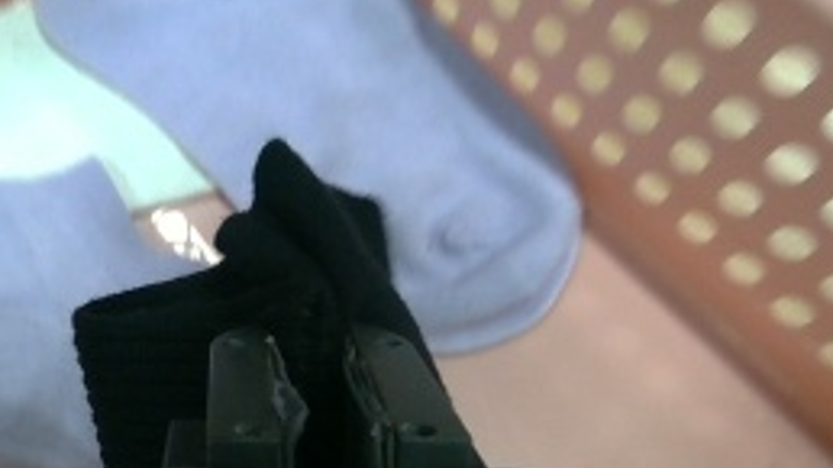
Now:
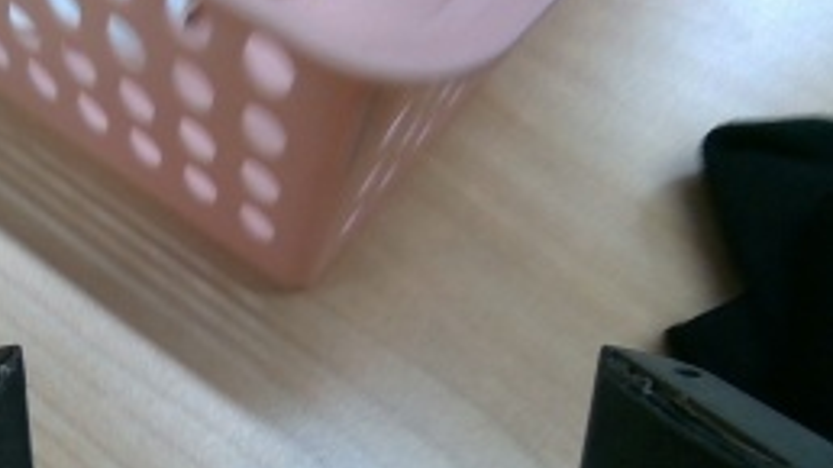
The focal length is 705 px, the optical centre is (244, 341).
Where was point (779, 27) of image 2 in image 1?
out of view
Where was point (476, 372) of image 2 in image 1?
out of view
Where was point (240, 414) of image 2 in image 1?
out of view
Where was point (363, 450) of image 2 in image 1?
out of view
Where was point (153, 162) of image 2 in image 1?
out of view
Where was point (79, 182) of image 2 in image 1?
out of view
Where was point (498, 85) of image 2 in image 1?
out of view
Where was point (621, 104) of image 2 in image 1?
out of view
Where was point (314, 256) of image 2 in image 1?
out of view
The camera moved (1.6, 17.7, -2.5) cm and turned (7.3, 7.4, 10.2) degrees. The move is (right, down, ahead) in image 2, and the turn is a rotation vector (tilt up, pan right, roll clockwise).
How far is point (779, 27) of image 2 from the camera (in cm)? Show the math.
Same point in image 1: out of view, so can't triangulate
Depth by eye ≈ 20.4 cm
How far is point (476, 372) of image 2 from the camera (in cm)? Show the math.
Same point in image 1: out of view, so can't triangulate
Depth by eye ≈ 16.0 cm
